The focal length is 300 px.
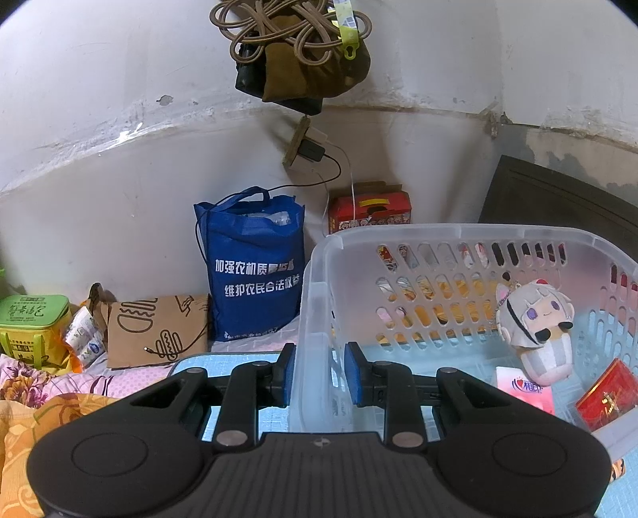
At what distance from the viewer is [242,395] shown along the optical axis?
77mm

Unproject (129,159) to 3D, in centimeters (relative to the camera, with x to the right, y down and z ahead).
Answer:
(-47.2, -31.4, 58.4)

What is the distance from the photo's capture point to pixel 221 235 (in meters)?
0.662

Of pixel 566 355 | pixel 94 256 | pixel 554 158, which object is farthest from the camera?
pixel 554 158

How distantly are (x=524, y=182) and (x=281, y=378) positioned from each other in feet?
3.890

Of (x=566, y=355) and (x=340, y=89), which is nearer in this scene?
(x=566, y=355)

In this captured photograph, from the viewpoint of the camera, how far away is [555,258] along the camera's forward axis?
0.711 ft

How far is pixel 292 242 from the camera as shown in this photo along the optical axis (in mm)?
702

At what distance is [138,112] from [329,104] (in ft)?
1.661

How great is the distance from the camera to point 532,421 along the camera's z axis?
5.7 cm

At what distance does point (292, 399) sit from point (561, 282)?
28.6cm

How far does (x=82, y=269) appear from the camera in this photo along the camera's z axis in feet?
2.146

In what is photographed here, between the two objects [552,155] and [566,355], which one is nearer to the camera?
[566,355]

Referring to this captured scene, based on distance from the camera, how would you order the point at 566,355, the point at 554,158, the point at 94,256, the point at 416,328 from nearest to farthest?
the point at 566,355 → the point at 416,328 → the point at 94,256 → the point at 554,158

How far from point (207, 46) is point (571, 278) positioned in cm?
84.1

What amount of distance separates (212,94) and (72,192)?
446 millimetres

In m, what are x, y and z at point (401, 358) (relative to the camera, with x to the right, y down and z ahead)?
(0.071, 0.063, 0.245)

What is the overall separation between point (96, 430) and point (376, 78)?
0.947m

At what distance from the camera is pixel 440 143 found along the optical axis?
88.9 cm

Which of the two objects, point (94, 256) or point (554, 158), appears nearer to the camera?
point (94, 256)

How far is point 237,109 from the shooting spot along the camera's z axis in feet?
2.085

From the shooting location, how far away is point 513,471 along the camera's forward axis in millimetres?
43

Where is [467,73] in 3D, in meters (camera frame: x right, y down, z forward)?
(0.540, -0.770, 0.778)
